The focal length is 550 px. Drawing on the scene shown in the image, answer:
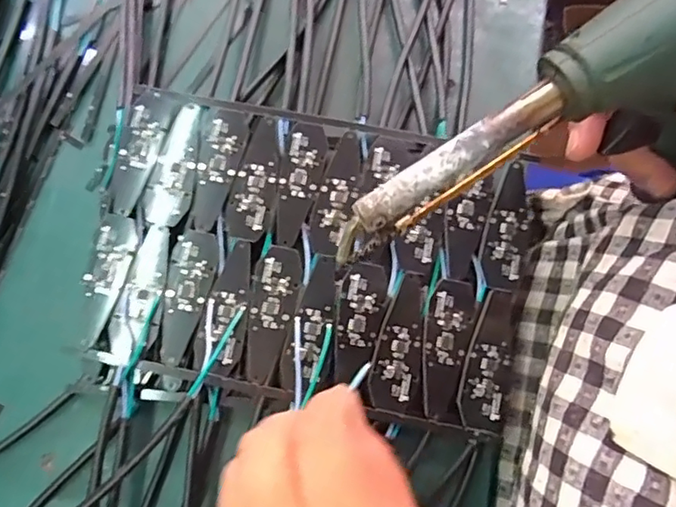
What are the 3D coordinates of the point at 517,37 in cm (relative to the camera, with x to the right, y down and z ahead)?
(10.5, -12.8, 33.2)

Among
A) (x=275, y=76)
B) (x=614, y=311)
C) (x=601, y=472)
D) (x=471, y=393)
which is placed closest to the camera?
(x=601, y=472)

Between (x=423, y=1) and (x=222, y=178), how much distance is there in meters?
0.163

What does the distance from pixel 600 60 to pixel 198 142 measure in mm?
191

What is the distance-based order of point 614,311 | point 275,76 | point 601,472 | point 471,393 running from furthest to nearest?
point 275,76 > point 471,393 > point 614,311 > point 601,472

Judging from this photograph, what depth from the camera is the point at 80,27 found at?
1.068ft

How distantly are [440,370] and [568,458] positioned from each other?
7.4cm

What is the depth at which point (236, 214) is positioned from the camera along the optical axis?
0.283m

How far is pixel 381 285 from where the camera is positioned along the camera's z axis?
27.7 cm

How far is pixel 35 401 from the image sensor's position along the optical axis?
0.914ft

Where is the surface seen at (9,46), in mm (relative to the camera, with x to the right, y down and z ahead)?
(-198, -125, 323)

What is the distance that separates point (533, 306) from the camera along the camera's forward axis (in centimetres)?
31.4

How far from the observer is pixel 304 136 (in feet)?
0.958

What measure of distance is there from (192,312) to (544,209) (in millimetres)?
224

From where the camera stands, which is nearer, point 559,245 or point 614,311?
point 614,311

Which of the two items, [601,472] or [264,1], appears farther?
[264,1]

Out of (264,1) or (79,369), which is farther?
(264,1)

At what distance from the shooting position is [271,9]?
0.330 meters

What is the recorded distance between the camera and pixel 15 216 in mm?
303

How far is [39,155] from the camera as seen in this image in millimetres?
309

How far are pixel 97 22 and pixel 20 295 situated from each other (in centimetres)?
16.9

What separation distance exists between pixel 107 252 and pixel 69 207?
0.051m

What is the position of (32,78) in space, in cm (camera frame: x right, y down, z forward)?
(-18.0, -10.3, 31.5)
